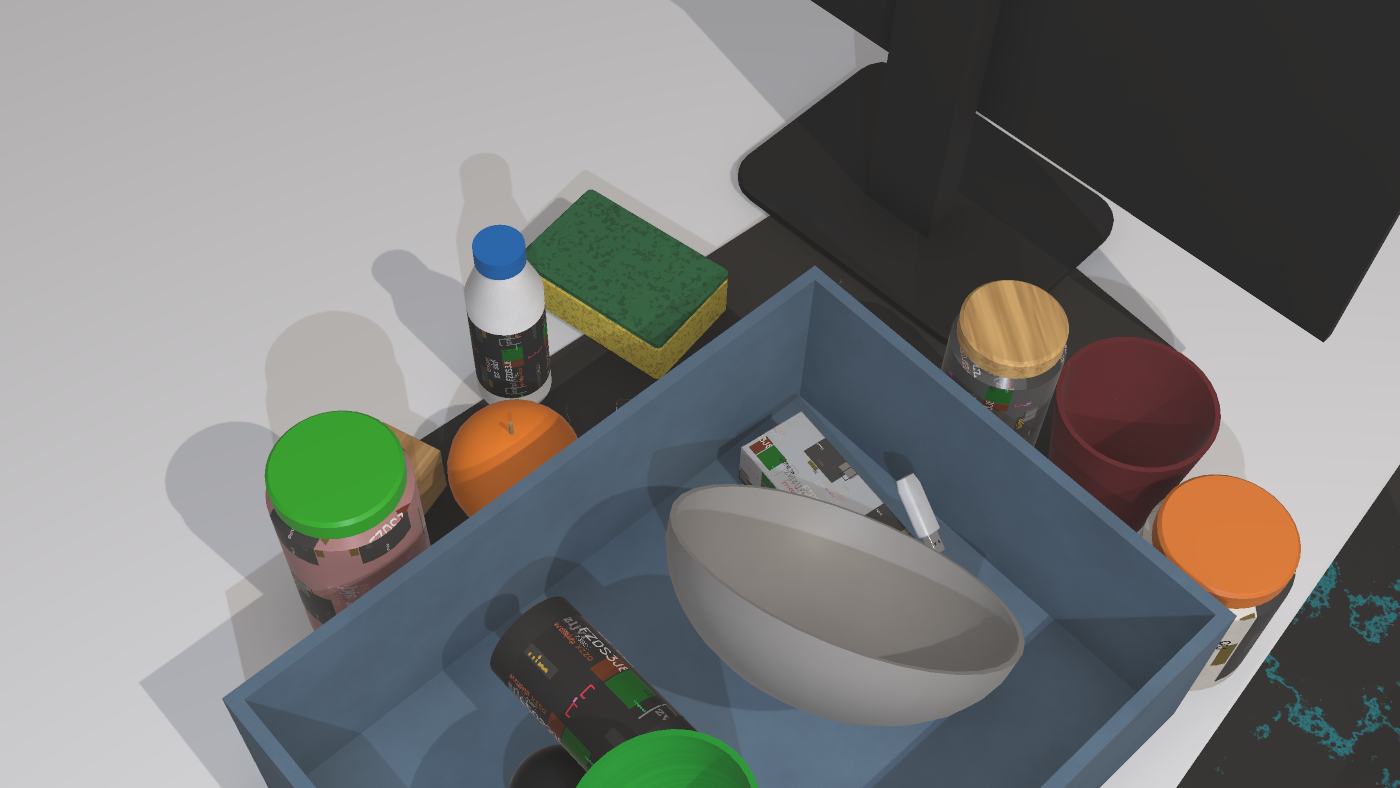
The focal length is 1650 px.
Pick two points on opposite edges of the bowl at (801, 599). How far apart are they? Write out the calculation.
Physical size ≈ 17.3 cm
Opposite edges: (666, 541), (999, 684)
Size in the image = √((999 - 666)² + (684 - 541)²) = 362 px
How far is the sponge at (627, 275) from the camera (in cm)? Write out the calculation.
Physical size ≈ 8.3 cm
Opposite edges: (589, 336), (657, 228)
Size in the image = √((657 - 589)² + (336 - 228)²) = 128 px
Distance from the camera = focal length · physical size / size in the image = 1650 · 8.3 / 128 = 107.0 cm
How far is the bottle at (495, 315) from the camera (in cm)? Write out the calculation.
Physical size ≈ 4.5 cm
Opposite edges: (468, 318), (545, 311)
Size in the image = √((545 - 468)² + (318 - 311)²) = 77 px
Distance from the camera = focal length · physical size / size in the image = 1650 · 4.5 / 77 = 96.4 cm
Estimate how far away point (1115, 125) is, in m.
0.951
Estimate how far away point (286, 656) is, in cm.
80.2
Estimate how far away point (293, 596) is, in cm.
95.6
